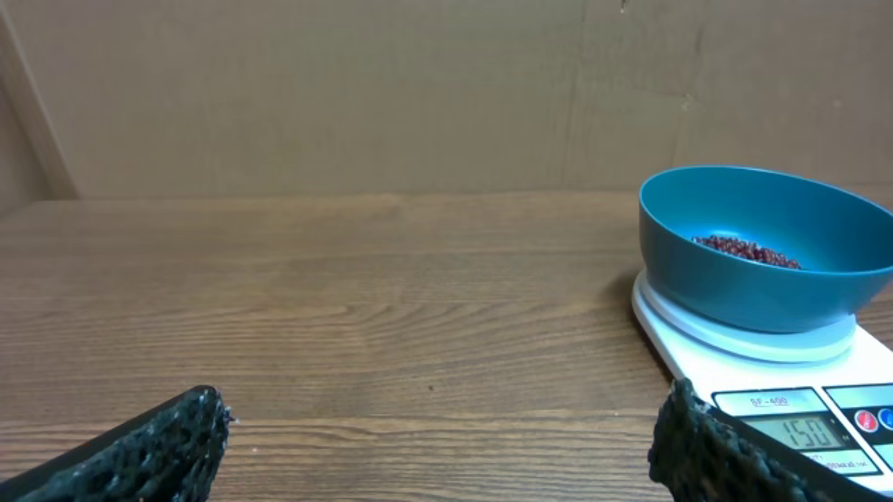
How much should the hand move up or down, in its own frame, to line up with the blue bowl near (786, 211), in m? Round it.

Down: 0.06 meters

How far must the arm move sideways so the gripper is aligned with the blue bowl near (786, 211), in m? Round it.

Right: 0.28 meters

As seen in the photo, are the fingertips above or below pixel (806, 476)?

Above

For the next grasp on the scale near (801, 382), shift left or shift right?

Right

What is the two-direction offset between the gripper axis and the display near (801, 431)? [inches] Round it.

Right: 8 inches / down: 5 inches

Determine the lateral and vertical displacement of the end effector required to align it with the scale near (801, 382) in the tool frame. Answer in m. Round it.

Right: 0.23 meters / down: 0.13 meters

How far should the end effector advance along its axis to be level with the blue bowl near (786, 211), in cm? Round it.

Approximately 28 centimeters

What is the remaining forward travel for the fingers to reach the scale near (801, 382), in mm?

Approximately 153 millimeters

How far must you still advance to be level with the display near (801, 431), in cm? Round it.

Approximately 12 centimeters

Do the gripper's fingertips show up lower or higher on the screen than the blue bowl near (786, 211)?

Lower

